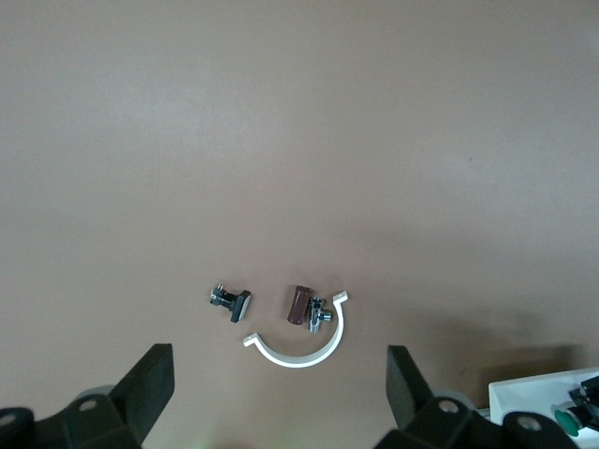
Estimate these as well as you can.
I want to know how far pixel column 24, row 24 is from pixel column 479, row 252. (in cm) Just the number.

82.3

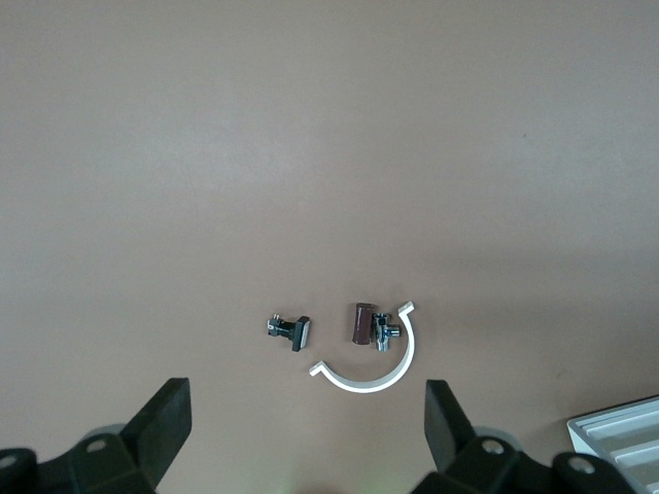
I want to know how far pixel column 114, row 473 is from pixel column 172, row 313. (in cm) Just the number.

61.6

